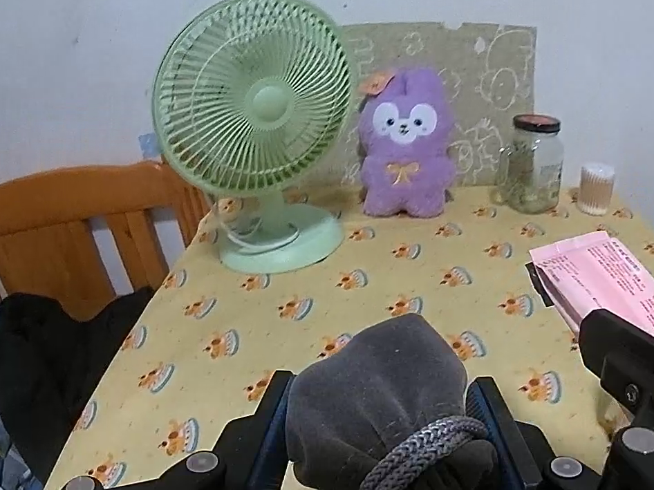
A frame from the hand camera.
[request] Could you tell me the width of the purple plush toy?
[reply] about 12.2 cm
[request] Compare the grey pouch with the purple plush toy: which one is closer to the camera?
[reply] the grey pouch
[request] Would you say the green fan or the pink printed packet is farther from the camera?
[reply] the green fan
